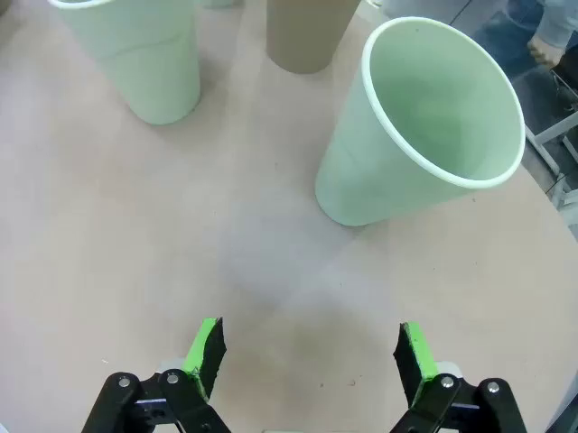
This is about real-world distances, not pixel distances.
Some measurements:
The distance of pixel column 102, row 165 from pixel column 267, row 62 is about 18.0 centimeters.
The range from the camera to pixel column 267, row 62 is 28.1 centimeters.
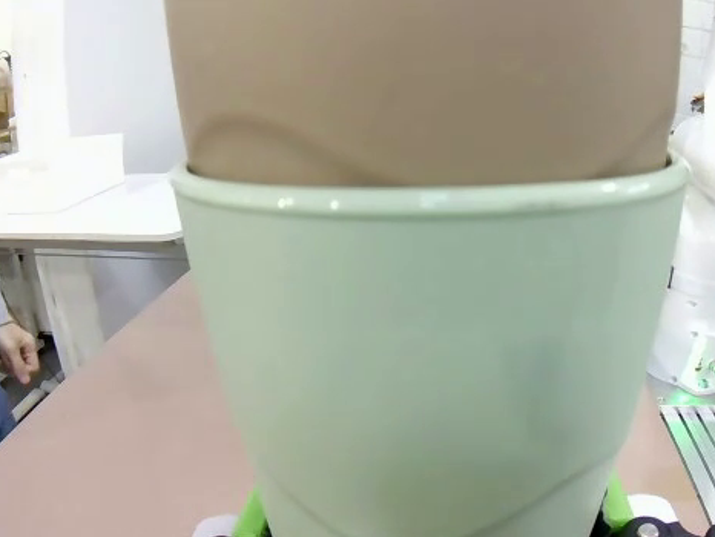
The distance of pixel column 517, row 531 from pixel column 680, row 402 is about 78.7 centimeters.
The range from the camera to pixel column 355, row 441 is 6.8 centimeters.
